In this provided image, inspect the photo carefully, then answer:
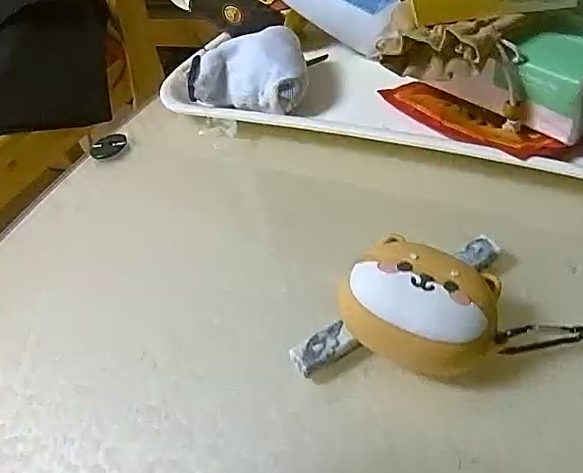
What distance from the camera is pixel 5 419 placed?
1.096ft

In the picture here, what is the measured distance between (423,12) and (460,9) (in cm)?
2.2

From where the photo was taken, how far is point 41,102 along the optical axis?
684mm

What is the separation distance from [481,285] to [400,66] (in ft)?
0.563

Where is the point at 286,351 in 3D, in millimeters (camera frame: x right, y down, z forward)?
(-3, 55, 324)

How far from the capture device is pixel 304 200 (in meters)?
0.408

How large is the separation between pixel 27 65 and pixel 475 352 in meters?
0.603

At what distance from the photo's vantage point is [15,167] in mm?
690

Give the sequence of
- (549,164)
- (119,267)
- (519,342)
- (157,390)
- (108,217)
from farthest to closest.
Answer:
(108,217)
(119,267)
(549,164)
(157,390)
(519,342)

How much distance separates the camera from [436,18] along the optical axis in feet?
1.254

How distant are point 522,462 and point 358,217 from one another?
0.178 metres

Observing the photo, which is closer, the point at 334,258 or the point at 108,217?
the point at 334,258

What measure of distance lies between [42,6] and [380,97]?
44.2 centimetres

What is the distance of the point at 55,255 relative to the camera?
1.415 ft

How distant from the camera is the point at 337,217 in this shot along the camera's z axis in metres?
0.390

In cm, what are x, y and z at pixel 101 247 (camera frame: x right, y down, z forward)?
(-12.2, 0.5, 42.4)

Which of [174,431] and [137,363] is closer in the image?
[174,431]

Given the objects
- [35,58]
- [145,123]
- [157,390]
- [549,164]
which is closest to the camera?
[157,390]

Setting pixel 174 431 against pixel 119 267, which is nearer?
pixel 174 431

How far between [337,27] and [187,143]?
0.142 m

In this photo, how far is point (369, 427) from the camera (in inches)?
11.05

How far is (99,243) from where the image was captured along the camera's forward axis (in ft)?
1.405

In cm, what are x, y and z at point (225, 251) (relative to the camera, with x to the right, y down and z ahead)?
(-3.8, 0.8, 39.1)
